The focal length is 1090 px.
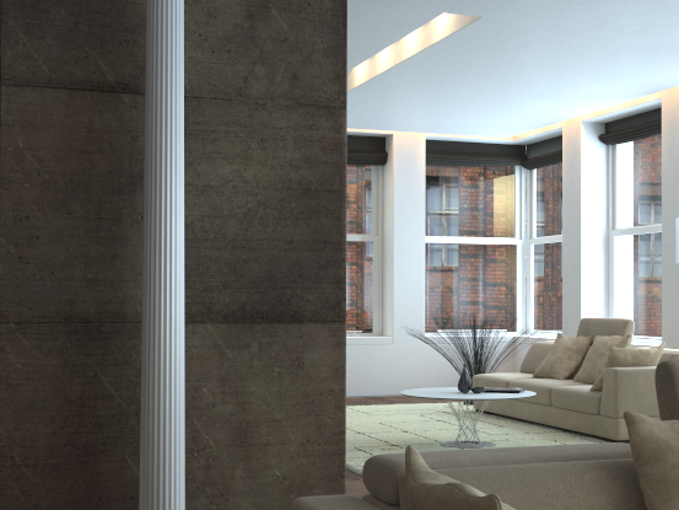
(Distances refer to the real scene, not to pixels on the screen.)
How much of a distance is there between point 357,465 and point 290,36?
10.4 feet

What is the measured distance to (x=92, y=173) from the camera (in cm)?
476

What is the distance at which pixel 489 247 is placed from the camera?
13179 mm

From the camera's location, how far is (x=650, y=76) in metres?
9.18

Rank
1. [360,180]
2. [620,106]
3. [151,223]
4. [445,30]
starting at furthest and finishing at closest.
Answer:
[360,180]
[620,106]
[445,30]
[151,223]

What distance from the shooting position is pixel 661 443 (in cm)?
271

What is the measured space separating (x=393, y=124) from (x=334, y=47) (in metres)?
6.74

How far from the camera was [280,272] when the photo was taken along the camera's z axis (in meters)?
5.00

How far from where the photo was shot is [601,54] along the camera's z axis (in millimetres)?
8373

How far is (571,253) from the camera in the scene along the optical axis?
1165 centimetres

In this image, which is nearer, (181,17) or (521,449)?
(521,449)

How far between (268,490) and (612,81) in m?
5.80

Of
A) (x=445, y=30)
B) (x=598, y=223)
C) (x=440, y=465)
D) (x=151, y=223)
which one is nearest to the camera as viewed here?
(x=440, y=465)

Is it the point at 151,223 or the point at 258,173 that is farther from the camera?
the point at 258,173

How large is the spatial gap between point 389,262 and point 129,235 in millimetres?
7883

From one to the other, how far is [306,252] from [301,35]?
3.30 feet

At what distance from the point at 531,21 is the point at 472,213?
5873 millimetres

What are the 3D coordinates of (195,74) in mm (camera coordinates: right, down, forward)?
(-641, -806, 4913)

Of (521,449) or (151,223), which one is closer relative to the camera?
(521,449)

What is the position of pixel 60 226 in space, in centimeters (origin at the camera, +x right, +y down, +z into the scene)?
(-119, -12, 471)

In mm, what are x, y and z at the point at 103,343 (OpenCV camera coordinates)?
(-1019, 384, 4744)

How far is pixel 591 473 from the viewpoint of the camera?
8.97 feet

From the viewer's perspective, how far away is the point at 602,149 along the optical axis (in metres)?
11.6
